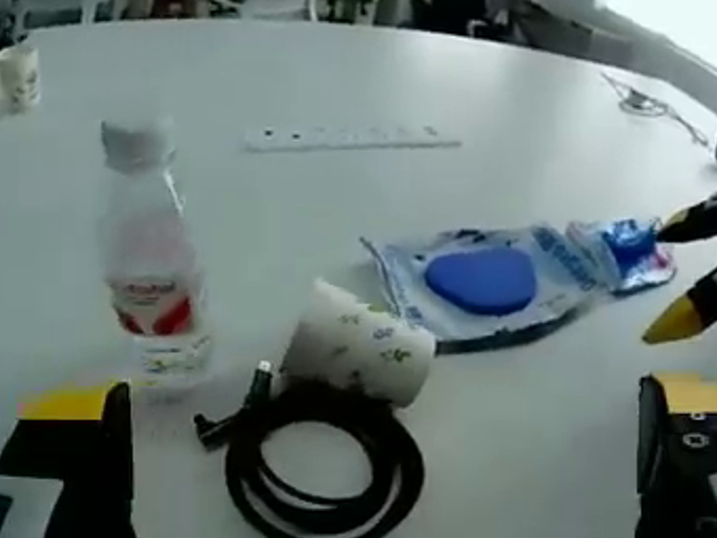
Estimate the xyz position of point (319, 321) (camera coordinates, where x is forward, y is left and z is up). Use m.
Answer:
(0.249, 0.022, -0.030)

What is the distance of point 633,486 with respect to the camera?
0.843ft

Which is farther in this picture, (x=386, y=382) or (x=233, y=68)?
(x=233, y=68)

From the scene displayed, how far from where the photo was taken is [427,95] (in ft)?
2.321

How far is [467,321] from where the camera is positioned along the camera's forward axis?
0.346 metres

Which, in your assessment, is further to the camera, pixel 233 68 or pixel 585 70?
pixel 585 70

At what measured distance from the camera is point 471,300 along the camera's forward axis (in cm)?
35.6

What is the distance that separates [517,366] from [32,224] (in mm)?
439

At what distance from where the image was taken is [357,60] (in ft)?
2.573

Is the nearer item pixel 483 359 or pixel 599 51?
pixel 483 359

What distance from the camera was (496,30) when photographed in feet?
7.976

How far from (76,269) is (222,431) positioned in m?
0.189

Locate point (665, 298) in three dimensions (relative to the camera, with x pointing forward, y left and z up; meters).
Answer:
(0.420, -0.344, -0.047)

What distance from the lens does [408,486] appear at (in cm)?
24.5

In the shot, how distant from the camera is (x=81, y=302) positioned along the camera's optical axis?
0.295 meters

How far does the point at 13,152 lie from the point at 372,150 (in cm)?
44.8

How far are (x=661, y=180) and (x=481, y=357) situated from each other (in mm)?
598
